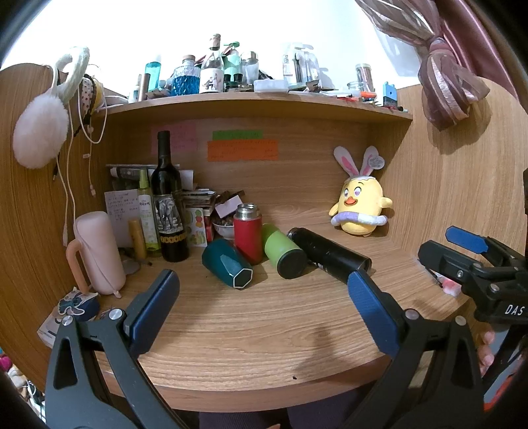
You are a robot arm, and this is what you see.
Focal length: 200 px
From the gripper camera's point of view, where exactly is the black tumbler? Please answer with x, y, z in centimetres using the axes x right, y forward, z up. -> (13.6, 35.7, -8.7)
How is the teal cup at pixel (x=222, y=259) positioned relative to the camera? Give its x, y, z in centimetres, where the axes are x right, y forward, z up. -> (-7.4, 35.1, -8.2)
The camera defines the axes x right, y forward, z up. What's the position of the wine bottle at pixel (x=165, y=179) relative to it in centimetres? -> (-20.6, 38.5, 7.2)
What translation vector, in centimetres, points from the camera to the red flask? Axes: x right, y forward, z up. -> (-3.2, 40.5, -1.2)
